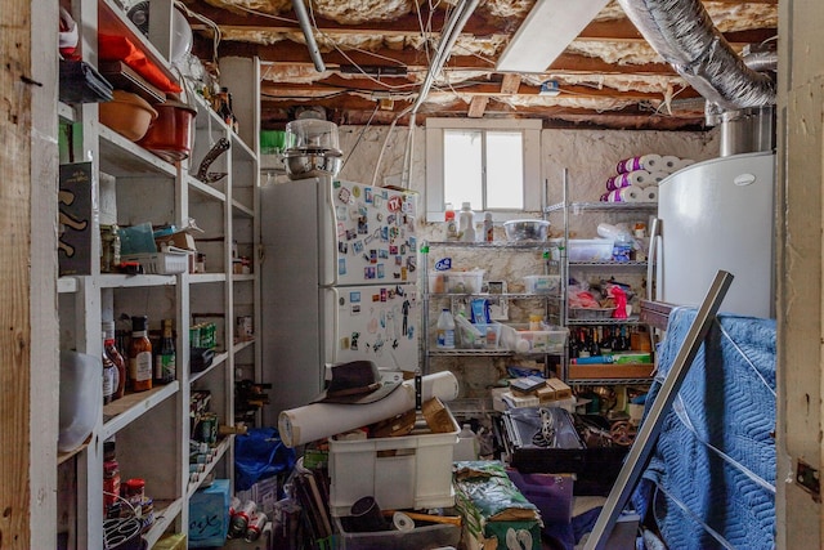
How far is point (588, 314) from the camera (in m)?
3.766
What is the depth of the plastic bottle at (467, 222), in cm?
368.9
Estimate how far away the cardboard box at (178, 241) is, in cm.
148.9
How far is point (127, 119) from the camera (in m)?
1.244
